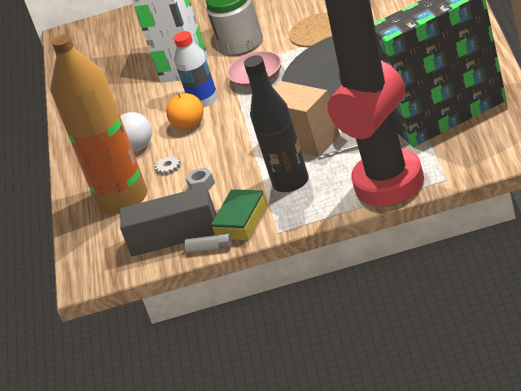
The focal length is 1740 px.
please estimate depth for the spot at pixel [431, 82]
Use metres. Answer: It's roughly 2.69 m from the lens.
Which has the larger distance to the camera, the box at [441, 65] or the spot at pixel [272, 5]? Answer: The spot at pixel [272, 5] is further.
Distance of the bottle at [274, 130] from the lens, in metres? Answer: Estimated at 2.66 m.
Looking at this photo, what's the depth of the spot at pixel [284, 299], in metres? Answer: Roughly 3.75 m.
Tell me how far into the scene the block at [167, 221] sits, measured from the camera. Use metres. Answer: 2.67 m, roughly.
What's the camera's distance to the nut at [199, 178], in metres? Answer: Roughly 2.82 m.
